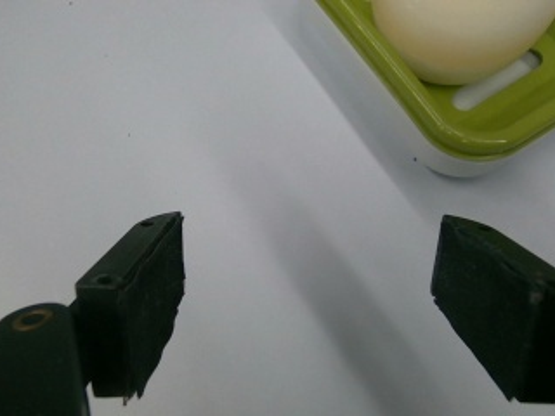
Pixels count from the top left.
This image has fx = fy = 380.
**Estimate how far from the lens the egg @ (465, 33) is.**
Around 12.9 cm.

**Estimate how far from the lens the point at (198, 233) is.**
Around 17.2 cm.

**Estimate how far from the lens the point at (228, 210) is.**
Around 17.2 cm.

**Estimate how far from the lens the tray @ (425, 122) is.**
Around 13.4 cm.

